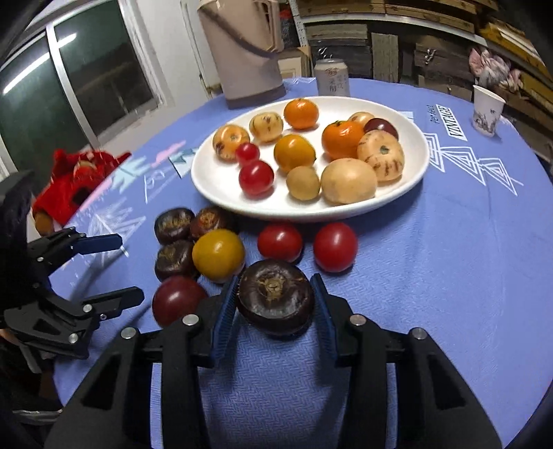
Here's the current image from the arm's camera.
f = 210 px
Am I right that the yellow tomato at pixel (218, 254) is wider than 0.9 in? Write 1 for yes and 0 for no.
1
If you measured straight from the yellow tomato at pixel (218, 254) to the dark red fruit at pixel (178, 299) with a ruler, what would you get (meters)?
0.039 m.
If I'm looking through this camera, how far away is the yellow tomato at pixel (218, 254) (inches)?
5.2 in.
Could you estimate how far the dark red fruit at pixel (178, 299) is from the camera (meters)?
0.111 m.
